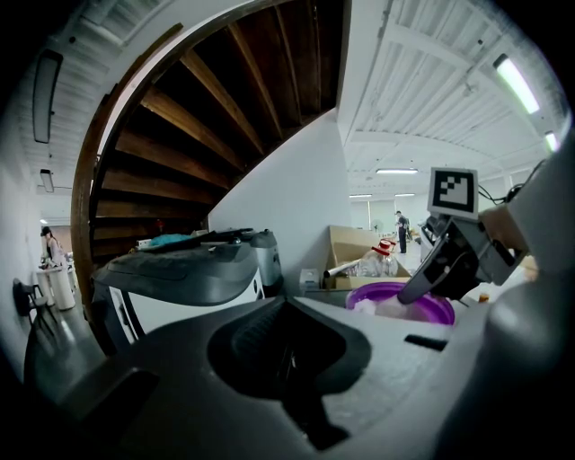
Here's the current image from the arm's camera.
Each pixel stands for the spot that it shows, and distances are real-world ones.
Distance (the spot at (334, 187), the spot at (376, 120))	4.9 ft
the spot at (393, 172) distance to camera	9.1 ft
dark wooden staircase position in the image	(207, 117)
